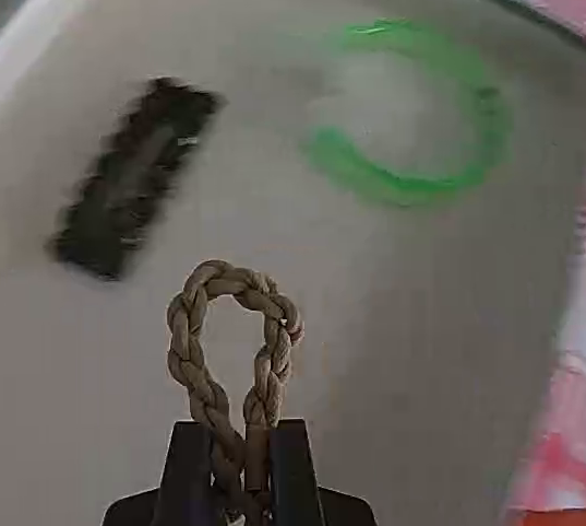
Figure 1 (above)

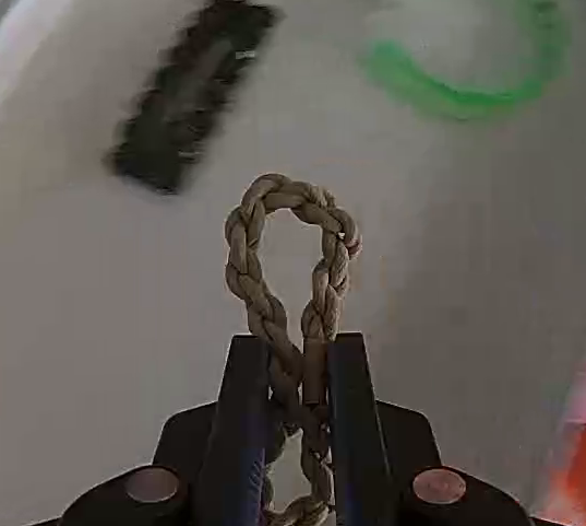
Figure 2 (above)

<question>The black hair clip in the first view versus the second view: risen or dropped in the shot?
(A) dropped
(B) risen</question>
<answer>(A)</answer>
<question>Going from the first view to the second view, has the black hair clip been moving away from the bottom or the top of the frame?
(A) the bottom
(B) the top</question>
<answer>(A)</answer>
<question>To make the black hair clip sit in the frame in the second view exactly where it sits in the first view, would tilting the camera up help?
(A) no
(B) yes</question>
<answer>(B)</answer>
